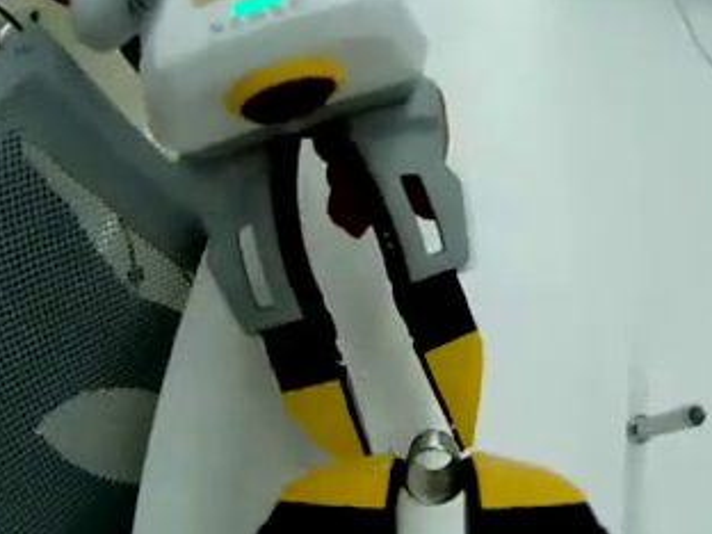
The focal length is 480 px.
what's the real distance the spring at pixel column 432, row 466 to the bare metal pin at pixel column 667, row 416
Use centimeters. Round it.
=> 15 cm
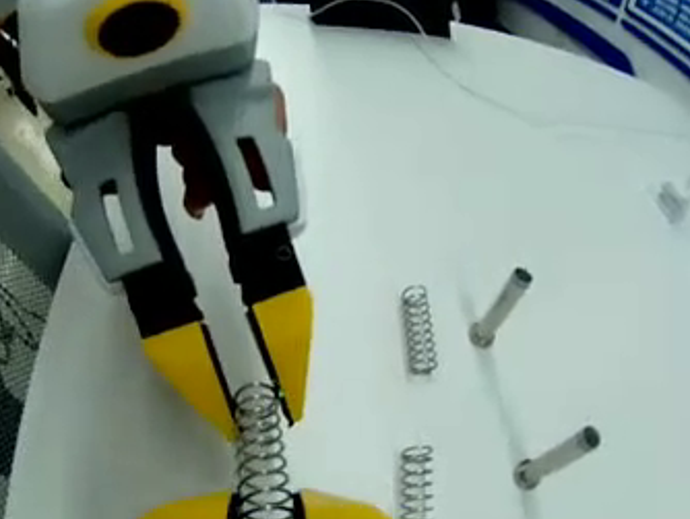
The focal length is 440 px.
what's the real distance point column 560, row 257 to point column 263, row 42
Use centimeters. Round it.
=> 45 cm
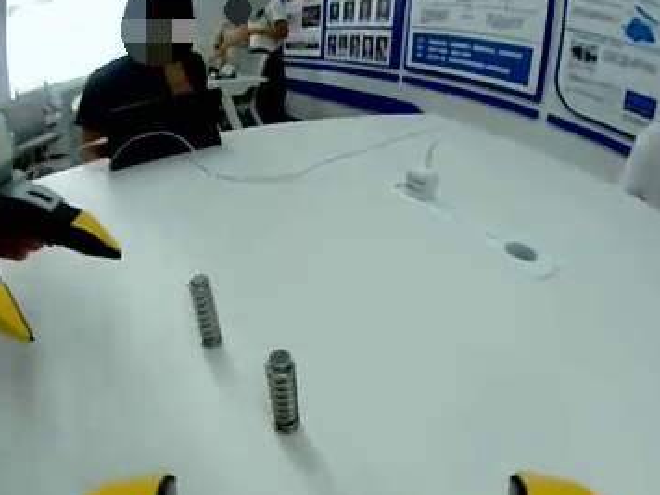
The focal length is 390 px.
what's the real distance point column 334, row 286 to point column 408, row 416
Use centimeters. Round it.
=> 15 cm
